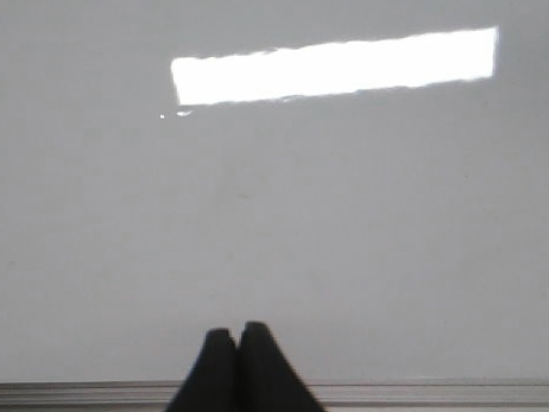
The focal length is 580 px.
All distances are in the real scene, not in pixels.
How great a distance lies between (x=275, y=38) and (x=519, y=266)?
0.159 m

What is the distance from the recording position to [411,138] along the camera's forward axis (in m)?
0.284

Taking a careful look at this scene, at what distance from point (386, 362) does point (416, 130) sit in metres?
0.110

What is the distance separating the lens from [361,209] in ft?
0.913

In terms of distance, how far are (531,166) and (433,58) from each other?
0.226 ft

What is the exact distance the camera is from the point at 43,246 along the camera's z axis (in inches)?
11.01

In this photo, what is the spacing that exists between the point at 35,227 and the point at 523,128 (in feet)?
0.785

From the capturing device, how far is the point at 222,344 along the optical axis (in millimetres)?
103

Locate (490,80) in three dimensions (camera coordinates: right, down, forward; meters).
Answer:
(0.103, -0.060, 0.288)

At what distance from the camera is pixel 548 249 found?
0.893 feet

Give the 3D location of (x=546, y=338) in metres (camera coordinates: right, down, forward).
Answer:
(0.118, 0.058, 0.264)

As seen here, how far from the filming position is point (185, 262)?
0.276 m

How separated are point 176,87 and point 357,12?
0.321 ft

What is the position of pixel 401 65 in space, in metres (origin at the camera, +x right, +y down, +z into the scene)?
(0.062, -0.069, 0.290)

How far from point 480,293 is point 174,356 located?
0.468 feet

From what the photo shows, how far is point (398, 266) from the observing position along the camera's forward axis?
273 mm

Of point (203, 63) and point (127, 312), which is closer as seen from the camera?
point (127, 312)

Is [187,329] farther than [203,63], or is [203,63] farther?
[203,63]

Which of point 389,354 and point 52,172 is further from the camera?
point 52,172

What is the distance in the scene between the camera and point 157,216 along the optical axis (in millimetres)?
281

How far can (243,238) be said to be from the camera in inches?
10.93
